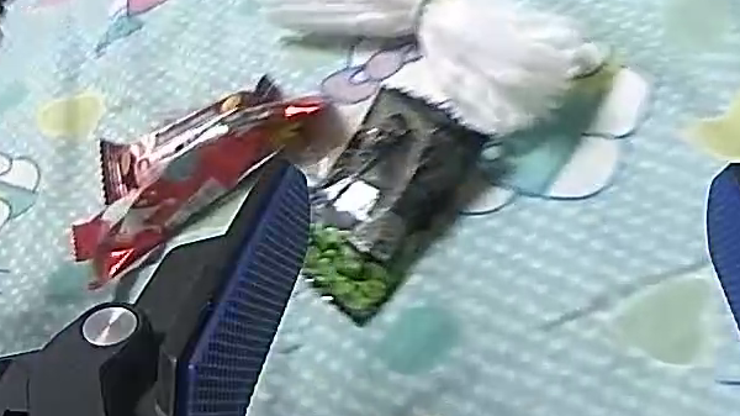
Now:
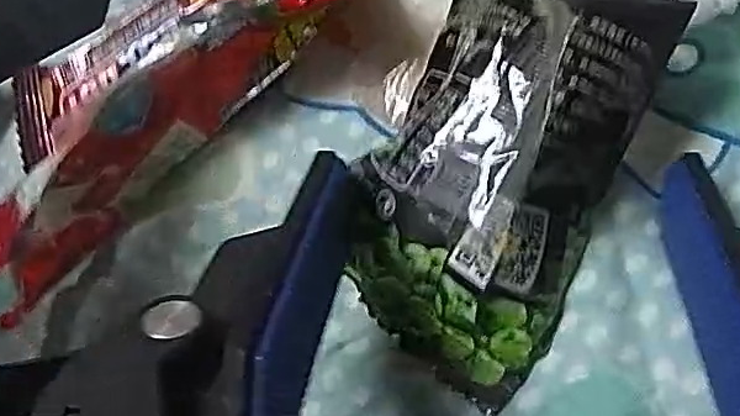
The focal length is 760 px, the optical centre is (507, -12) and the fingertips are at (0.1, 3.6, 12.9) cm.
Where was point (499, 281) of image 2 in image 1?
[373, 252]
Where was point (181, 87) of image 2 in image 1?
[215, 159]
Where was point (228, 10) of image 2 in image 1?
[243, 118]
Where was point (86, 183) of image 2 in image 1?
[155, 207]
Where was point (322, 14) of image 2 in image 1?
[299, 124]
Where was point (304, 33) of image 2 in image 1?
[288, 134]
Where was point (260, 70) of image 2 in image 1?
[262, 153]
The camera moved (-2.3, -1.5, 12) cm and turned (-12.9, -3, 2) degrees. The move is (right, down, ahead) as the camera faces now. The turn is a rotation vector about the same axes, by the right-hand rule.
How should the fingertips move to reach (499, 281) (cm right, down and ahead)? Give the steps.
Match in image 1: (373, 252)
Lens distortion: large, but it mostly cancels out here
With the camera's turn undone = (373, 252) rotated by (12.9, 3, -2) degrees = (425, 74)
Parallax in y = 74 − 281 = -207 px
Pixels from centre = 74 − (-12) = 86 px
Depth = (focal length × move down − pixels from centre × move ahead) ÷ parallax = (760 × (-1.5) − 86 × 12) ÷ (-207) = (-1140 − 1032) ÷ (-207) = -2172 ÷ (-207) = 10.5 cm
Right of the camera ≈ -0.1 cm
Down from the camera ≈ 4.3 cm
Offset = (right, down, depth) − fingertips = (-0.1, 4.3, 10.5) − (0.1, 3.6, 12.9) = (-0.2, 0.7, -2.4) cm
Between the fingers? yes
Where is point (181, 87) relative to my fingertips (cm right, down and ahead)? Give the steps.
Match in image 1: (215, 159)
Lens distortion: too large to triangulate
Depth by eye ≈ 14.1 cm
Right of the camera ≈ -6.5 cm
Down from the camera ≈ 2.0 cm
Offset = (right, down, depth) − fingertips = (-6.5, 2.0, 14.1) − (0.1, 3.6, 12.9) = (-6.6, -1.6, 1.2) cm
Between the fingers? no
